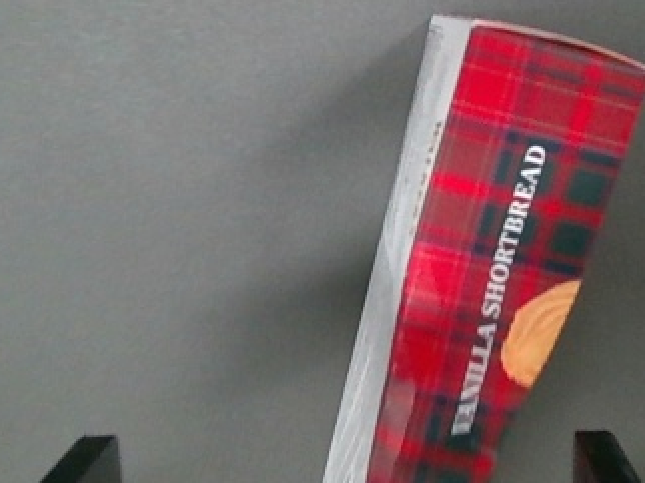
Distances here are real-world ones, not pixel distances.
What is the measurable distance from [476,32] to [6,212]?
0.188 meters

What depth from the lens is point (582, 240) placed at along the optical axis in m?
0.167

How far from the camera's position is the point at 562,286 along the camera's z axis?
0.169 metres

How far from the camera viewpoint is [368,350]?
0.231 metres

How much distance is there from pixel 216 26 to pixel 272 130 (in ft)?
0.127

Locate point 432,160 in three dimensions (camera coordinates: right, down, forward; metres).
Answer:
(0.024, -0.018, 0.168)

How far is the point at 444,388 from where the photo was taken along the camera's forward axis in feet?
0.572

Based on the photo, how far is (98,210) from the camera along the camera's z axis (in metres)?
0.276

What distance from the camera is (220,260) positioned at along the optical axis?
0.916 feet

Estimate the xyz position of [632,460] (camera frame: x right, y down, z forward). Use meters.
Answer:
(0.121, 0.085, 0.297)

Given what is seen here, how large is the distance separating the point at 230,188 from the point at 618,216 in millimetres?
138

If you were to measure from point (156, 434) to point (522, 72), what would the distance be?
206 millimetres

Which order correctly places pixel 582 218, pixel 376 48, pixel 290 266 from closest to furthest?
pixel 582 218, pixel 376 48, pixel 290 266

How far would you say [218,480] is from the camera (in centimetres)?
30.5

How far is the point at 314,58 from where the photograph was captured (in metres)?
0.258

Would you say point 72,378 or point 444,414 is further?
point 72,378

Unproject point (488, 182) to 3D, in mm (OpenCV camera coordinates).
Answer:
(36, -13, 163)

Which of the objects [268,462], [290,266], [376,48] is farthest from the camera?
[268,462]

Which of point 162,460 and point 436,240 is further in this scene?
point 162,460

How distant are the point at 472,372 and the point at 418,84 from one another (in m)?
0.111

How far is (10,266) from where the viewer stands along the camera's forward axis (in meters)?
0.283

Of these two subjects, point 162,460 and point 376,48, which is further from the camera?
point 162,460
